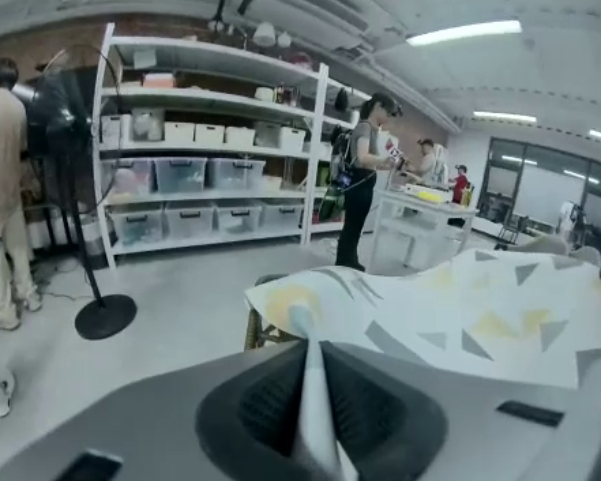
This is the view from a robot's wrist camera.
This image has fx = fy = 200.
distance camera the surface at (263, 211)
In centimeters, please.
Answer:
204.6 cm or so.
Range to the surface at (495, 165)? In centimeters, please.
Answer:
380.0 cm from the camera.
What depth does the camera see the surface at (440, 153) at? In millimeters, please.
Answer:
Roughly 4141 mm.
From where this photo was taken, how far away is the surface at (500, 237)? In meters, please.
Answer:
3.772 m from the camera.
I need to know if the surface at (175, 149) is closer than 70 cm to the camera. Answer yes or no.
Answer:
No.
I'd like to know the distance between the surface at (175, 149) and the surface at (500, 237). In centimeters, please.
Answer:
Best guess: 634.9 cm.
